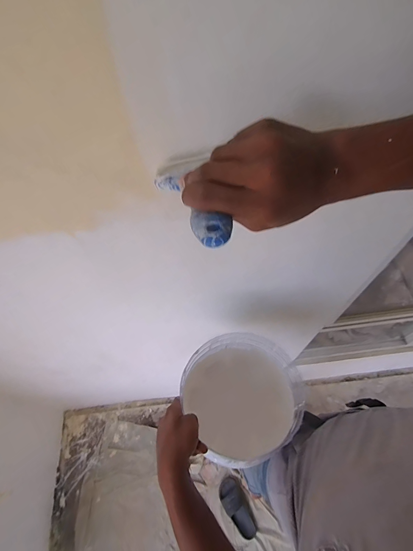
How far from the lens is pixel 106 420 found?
6.278ft

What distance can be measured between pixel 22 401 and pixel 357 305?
1.84m

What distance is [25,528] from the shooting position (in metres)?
1.42

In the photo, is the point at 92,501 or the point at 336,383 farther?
the point at 336,383

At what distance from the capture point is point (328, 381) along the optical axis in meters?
1.97

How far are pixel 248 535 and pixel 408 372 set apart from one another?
4.741 feet

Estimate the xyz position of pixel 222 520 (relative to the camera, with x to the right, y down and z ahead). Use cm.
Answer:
(8.9, 134.0, 159.0)

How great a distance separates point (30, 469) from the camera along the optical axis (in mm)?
1549

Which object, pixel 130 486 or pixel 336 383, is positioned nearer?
pixel 130 486

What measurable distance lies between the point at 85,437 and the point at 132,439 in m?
0.31

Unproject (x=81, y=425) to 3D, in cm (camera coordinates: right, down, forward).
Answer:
(-82.3, 98.5, 190.9)

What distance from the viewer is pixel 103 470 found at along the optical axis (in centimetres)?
176.6

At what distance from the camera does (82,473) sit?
1754mm

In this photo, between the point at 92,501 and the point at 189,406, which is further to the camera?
the point at 92,501

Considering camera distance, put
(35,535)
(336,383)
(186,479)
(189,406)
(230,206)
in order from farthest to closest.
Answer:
(336,383) → (35,535) → (189,406) → (186,479) → (230,206)

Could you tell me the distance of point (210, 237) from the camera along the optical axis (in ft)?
0.69

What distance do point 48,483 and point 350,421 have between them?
1.89 meters

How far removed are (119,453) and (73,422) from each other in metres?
0.38

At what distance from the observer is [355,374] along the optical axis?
200.3 centimetres

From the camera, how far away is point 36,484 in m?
1.57

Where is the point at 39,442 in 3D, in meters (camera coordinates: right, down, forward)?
(-0.952, 0.950, 1.658)

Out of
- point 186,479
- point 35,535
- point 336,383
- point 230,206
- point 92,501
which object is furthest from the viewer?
point 336,383

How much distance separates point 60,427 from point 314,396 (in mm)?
1674
